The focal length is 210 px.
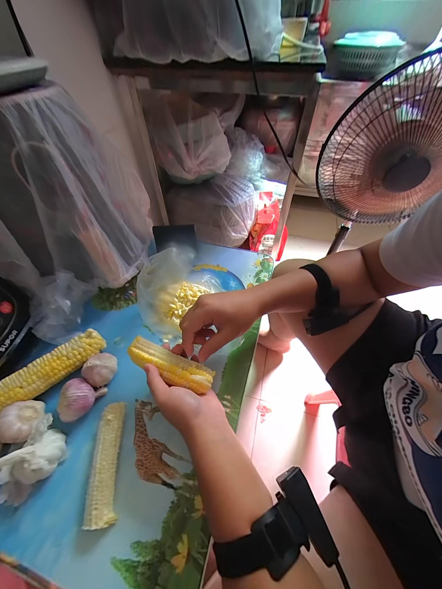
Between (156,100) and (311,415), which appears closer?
(156,100)

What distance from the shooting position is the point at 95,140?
36.4cm

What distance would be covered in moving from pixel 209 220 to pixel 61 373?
0.69 m

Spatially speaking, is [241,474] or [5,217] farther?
[5,217]

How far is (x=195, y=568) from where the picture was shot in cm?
23.0

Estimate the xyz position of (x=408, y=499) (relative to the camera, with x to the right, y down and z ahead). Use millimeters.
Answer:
(227, 248, 255)

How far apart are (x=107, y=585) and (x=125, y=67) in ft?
3.15

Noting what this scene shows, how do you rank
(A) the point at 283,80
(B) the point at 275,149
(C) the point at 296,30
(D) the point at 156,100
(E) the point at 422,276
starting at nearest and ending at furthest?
(E) the point at 422,276, (A) the point at 283,80, (D) the point at 156,100, (C) the point at 296,30, (B) the point at 275,149

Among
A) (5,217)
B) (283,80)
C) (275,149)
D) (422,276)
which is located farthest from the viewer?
(275,149)

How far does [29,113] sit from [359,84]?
5.225 feet

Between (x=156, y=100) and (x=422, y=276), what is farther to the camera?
(x=156, y=100)

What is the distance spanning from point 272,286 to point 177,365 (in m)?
0.19

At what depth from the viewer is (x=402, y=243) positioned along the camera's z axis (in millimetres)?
280

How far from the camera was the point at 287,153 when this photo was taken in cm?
135.2

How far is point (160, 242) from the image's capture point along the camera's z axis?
0.52 meters

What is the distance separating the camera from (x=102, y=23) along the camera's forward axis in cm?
46.1

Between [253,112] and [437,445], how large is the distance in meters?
1.82

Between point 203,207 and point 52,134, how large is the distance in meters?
0.56

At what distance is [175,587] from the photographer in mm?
223

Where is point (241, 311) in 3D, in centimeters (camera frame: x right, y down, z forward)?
(2.9, 2.5, 30.0)

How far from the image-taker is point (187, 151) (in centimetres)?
72.3

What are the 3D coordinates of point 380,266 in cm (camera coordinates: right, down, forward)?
(27.0, -4.7, 35.6)

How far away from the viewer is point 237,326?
296 mm
